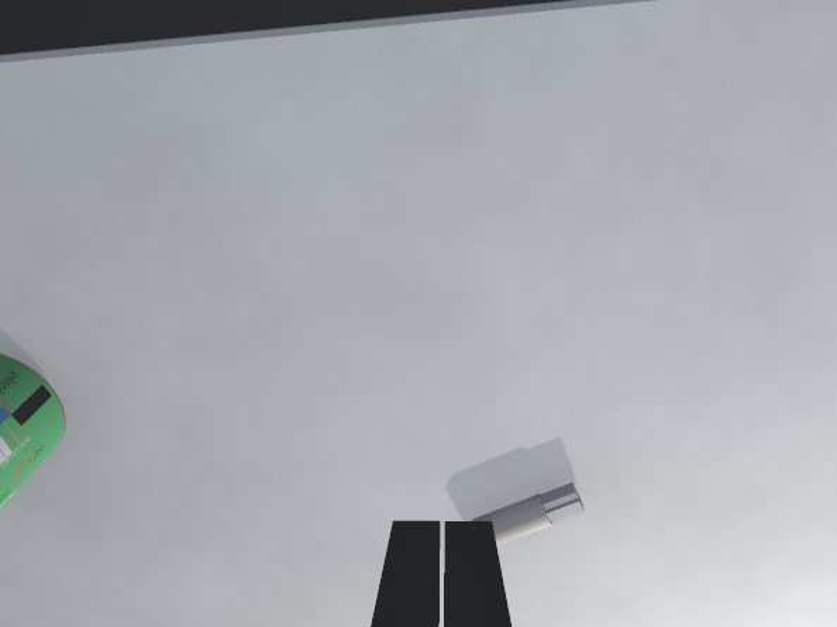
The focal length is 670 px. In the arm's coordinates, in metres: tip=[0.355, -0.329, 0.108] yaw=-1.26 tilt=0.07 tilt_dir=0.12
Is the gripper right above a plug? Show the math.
Plug: pixel (534, 513)
Going straight down, the gripper lands at: (439, 280)
Gap right in the image ≈ 0.042 m
Gap up in the image ≈ -0.099 m
Image right, in the arm's axes = (cos(yaw), sin(yaw)) = (cos(-1.26), sin(-1.26)) = (0.306, -0.952)
Image up, in the arm's axes = (-sin(yaw), cos(yaw)) = (0.952, 0.306)
Move = gap right × image right + gap up × image up = 0.042 × (0.306, -0.952) + (-0.099) × (0.952, 0.306) = (-0.081, -0.070) m
Goal = tip + move = (0.355, -0.329) + (-0.081, -0.070) = (0.274, -0.399) m
Distance to move = √((-0.081)² + (-0.070)²) = 0.107 m
Lined up (within 0.02 m)? 0.107 ≥ 0.02, so no
